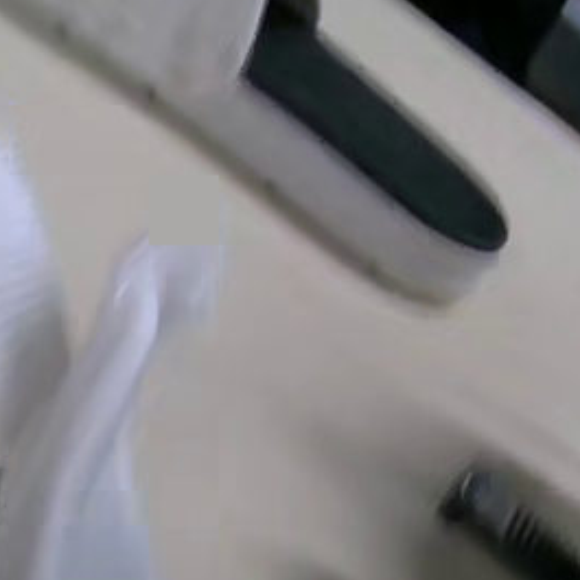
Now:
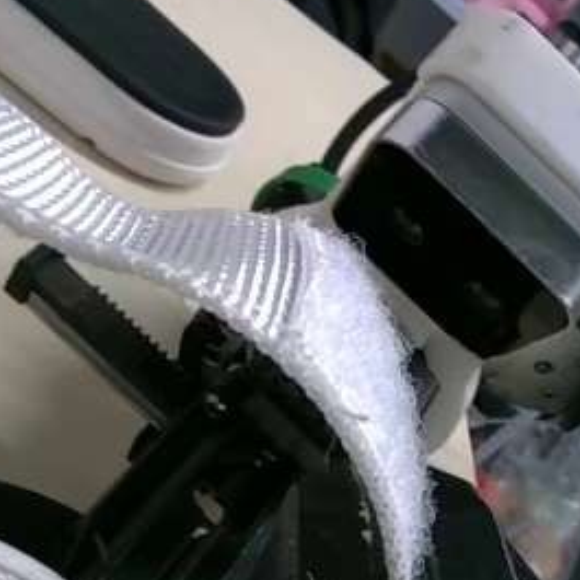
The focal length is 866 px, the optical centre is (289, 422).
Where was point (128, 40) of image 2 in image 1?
[404, 157]
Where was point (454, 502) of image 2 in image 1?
on the gripper
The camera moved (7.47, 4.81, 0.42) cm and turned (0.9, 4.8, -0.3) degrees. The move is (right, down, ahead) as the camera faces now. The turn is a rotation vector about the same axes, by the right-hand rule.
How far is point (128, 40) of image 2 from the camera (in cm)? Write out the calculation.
Match in image 1: (404, 157)
Lens distortion: small
Without the rotation = (404, 157) rotated by (-0.9, -4.8, 0.3) degrees = (332, 174)
Disparity in x = 332 - 128 = 204 px
Pixels from centre = 332 - 289 = 43 px
Depth = (focal length * move right - pixels from centre * move ahead) / disparity = (866 * 7.47 - 43 * 0.42) / 204 = (6469.02 - 18.06) / 204 = 6450.96 / 204 = 31.6 cm
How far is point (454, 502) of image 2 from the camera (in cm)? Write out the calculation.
Match in image 1: it moves with the camera, so can't triangulate
Estimated depth ~ 7.8 cm
